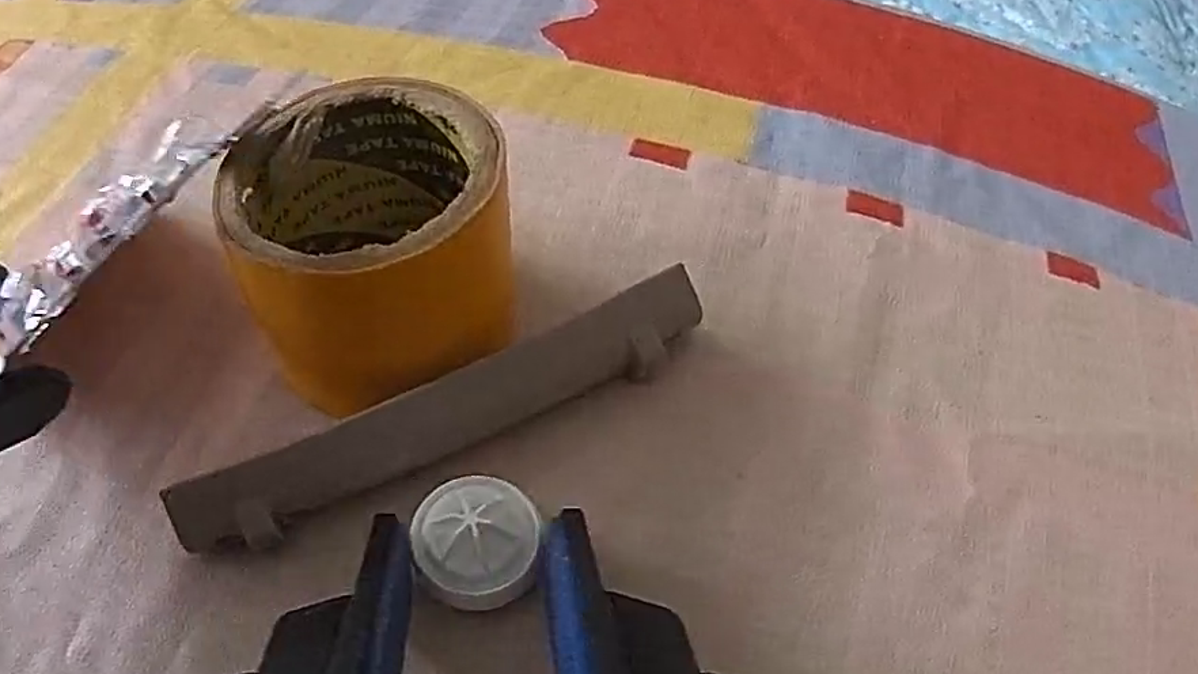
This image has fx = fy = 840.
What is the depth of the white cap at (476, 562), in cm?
13.0
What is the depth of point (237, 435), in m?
0.15
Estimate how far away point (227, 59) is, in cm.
22.0
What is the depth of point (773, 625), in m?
0.12
